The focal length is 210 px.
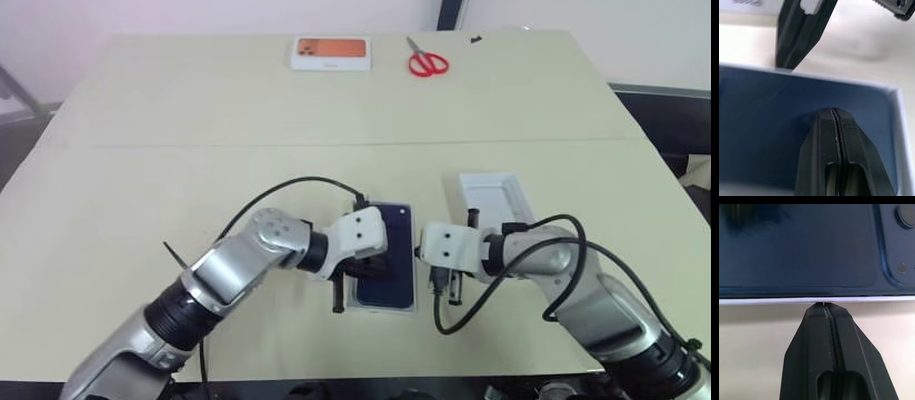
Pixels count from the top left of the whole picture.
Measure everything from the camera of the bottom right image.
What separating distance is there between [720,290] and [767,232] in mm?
33

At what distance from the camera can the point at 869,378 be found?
59 millimetres

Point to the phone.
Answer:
(798, 228)

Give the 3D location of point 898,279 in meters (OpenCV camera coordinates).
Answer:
(0.046, -0.013, 0.118)

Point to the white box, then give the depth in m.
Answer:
(745, 301), 0.084 m

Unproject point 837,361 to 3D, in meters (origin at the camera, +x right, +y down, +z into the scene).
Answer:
(0.006, 0.018, 0.064)

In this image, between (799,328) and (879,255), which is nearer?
(799,328)

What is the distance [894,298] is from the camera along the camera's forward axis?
0.394ft

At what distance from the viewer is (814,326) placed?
0.240ft

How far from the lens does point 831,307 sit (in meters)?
0.090

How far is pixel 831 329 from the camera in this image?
0.075 meters

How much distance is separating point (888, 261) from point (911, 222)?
3.3 centimetres

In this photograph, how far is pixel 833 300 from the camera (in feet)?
0.326

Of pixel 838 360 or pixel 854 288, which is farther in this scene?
pixel 854 288

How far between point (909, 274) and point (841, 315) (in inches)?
2.56

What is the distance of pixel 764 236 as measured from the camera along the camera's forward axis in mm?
89

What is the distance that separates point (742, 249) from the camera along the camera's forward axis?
0.279 ft
